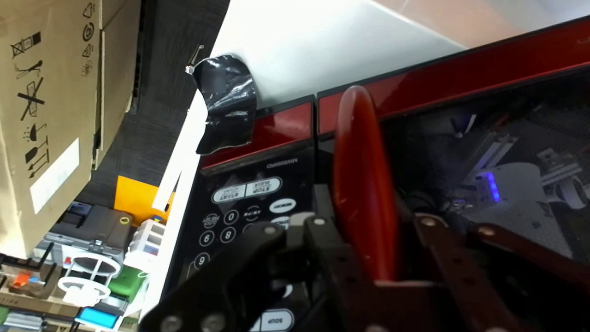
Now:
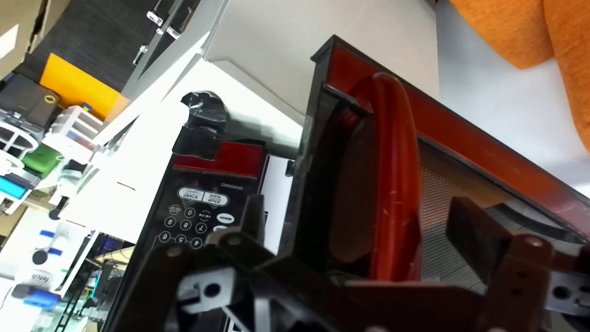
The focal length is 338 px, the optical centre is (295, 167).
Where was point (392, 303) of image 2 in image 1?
on the gripper
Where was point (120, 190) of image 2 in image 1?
hidden
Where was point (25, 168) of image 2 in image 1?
[112, 294]
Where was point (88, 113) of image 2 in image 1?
[158, 223]
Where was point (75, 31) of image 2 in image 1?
[135, 147]
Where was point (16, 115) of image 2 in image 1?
[98, 242]
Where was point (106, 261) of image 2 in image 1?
out of view
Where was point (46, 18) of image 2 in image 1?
[103, 131]
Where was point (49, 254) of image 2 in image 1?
out of view
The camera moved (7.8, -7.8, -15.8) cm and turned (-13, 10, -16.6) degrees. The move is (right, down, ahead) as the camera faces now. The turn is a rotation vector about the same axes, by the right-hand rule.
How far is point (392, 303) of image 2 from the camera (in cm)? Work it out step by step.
Same point in image 1: it moves with the camera, so can't triangulate
Depth: about 8.9 cm
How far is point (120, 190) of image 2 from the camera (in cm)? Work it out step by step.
Same point in image 1: hidden, so can't triangulate
Depth: about 65.1 cm
